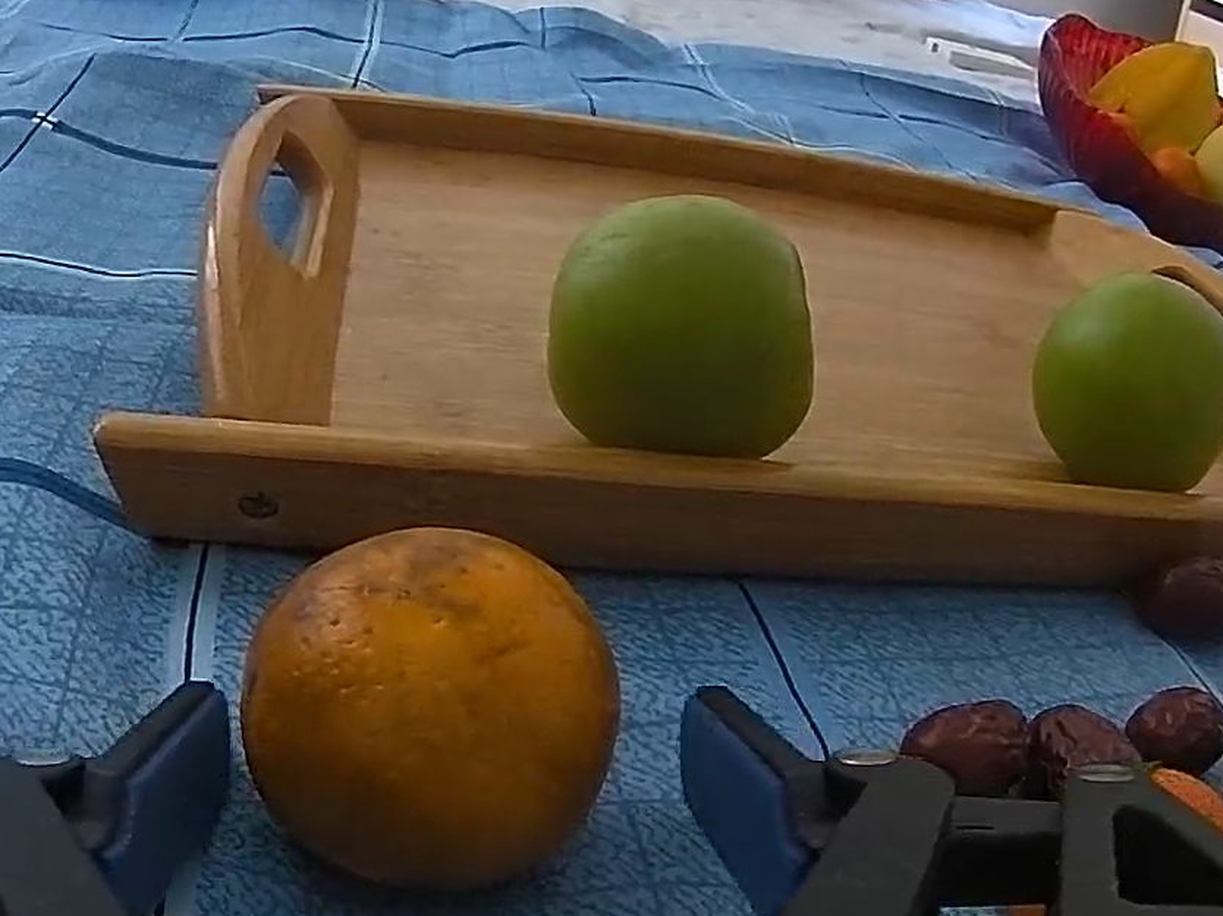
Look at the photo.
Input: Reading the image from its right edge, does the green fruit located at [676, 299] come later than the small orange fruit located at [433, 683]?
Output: no
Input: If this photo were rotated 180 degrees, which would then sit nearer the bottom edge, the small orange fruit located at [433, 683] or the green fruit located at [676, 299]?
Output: the green fruit
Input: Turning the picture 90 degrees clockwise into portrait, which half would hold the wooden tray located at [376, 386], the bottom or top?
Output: top
